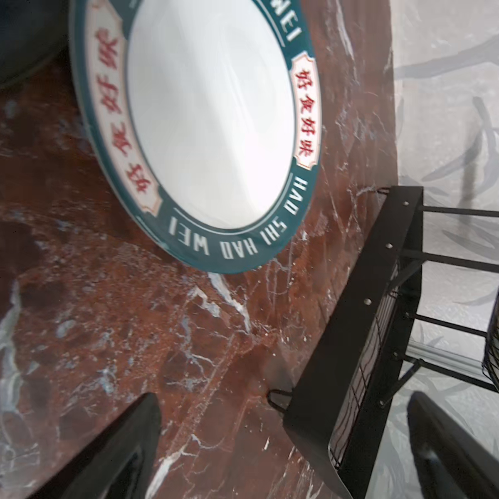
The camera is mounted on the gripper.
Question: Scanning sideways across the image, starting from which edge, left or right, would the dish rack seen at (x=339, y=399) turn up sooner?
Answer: right

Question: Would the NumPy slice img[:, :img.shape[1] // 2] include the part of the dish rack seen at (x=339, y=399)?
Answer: no

